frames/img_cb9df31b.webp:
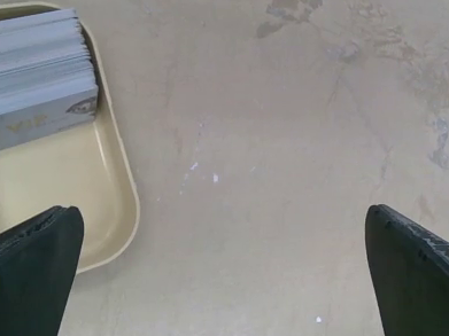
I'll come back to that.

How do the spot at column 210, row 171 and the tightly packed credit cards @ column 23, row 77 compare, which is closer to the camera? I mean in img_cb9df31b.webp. Between the spot at column 210, row 171 and the tightly packed credit cards @ column 23, row 77, the one more in the foreground is the tightly packed credit cards @ column 23, row 77.
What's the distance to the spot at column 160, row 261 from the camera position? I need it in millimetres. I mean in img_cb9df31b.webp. Relative to the camera, the spot at column 160, row 261 sits at a depth of 407 millimeters.
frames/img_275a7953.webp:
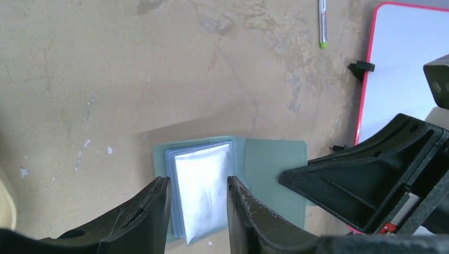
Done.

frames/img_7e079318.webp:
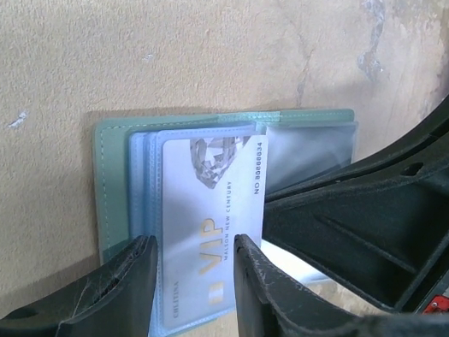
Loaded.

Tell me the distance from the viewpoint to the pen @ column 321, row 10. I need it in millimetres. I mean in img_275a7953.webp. From the lens, the pen @ column 321, row 10 is about 444 millimeters away.
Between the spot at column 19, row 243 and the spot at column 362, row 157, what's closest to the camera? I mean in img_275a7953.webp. Of the spot at column 19, row 243 and the spot at column 362, row 157, the shallower in depth is the spot at column 19, row 243.
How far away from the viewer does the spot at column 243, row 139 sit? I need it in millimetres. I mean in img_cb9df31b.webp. The distance between the lens and the spot at column 243, row 139 is 443 millimeters.
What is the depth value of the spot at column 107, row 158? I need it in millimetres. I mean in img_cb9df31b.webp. The spot at column 107, row 158 lies at roughly 394 millimeters from the camera.
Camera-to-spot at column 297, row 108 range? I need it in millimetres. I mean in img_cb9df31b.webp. From where the picture was taken, the spot at column 297, row 108 is about 468 millimeters away.
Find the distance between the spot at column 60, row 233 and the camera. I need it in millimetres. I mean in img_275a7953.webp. Looking through the camera, the spot at column 60, row 233 is about 229 millimeters away.
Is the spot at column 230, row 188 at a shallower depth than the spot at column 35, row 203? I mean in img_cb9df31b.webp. no
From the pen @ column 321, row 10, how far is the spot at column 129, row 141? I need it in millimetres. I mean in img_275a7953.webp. Going straight from the pen @ column 321, row 10 to the spot at column 129, row 141 covers 365 millimeters.
